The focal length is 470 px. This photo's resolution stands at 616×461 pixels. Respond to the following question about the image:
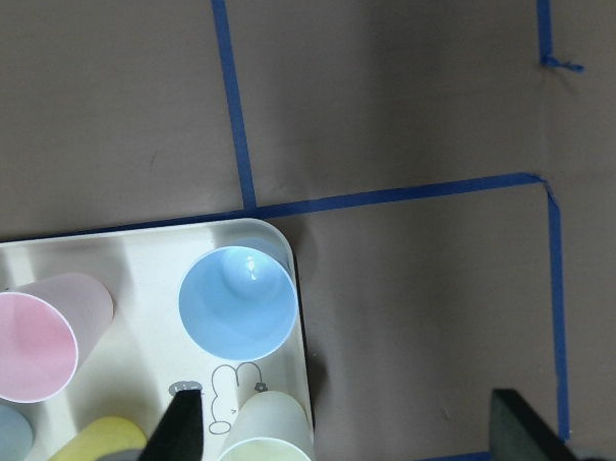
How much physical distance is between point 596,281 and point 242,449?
1.069 ft

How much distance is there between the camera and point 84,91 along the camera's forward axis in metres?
0.358

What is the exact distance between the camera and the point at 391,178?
0.370 meters

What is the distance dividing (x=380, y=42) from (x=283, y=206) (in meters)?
0.144

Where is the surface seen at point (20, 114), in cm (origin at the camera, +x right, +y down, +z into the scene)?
(-21.8, -8.8, 36.1)

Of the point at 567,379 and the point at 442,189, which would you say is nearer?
the point at 442,189

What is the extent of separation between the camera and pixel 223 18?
349 millimetres

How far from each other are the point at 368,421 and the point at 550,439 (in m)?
0.314

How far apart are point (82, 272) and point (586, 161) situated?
40.9cm

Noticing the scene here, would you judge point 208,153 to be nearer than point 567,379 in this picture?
Yes

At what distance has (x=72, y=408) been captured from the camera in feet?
1.321

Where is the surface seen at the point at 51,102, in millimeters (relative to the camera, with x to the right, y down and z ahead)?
(-194, -97, 359)

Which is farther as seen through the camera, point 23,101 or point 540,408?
point 540,408

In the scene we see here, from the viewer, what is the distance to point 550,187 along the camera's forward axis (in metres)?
0.371

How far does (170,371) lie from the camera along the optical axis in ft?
1.307

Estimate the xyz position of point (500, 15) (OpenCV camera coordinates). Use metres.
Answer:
(0.143, -0.160, 0.348)

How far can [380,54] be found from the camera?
1.158 feet

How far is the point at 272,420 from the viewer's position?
343mm

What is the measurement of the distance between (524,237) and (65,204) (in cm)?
36.6

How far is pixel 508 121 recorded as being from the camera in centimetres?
36.2

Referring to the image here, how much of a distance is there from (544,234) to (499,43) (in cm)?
15.3
